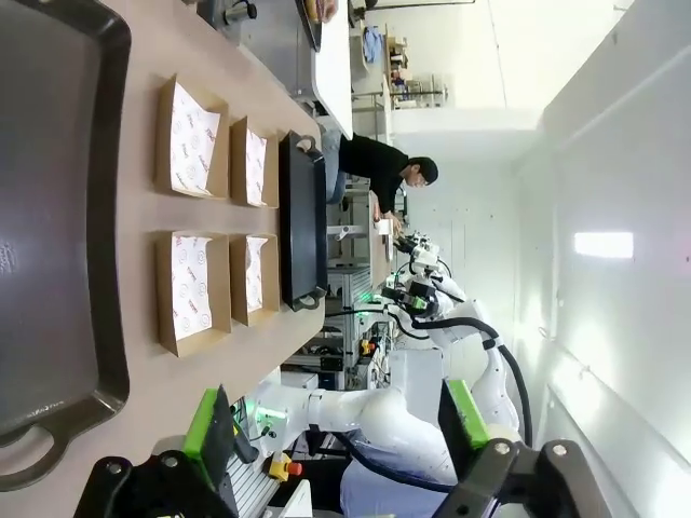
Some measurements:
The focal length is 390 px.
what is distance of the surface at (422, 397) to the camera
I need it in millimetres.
The camera is 2655 millimetres from the surface at (422, 397).
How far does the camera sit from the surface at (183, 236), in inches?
It's 17.6 inches away.
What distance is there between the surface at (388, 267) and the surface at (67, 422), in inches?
Looks like 104.1 inches.
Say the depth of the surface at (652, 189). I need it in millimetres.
1833 millimetres.
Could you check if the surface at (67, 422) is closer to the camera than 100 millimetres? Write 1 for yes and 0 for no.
0
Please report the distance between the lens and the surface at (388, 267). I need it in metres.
Looks like 2.839 metres.
